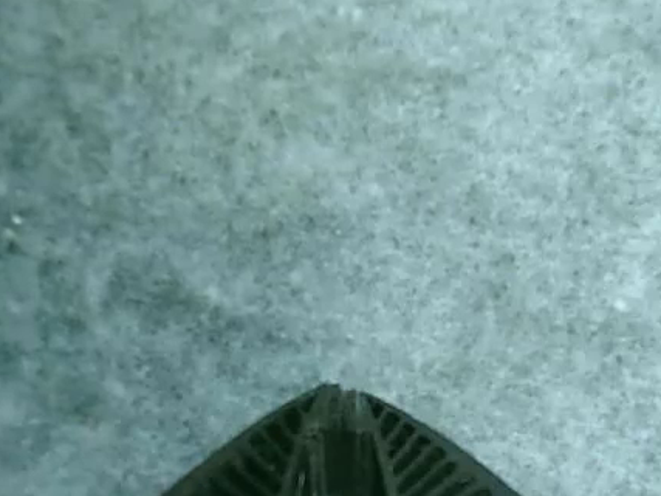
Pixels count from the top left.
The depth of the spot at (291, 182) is 0.13 meters.
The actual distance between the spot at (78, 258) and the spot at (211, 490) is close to 0.05 meters.
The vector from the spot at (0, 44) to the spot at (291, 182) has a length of 0.06 meters.
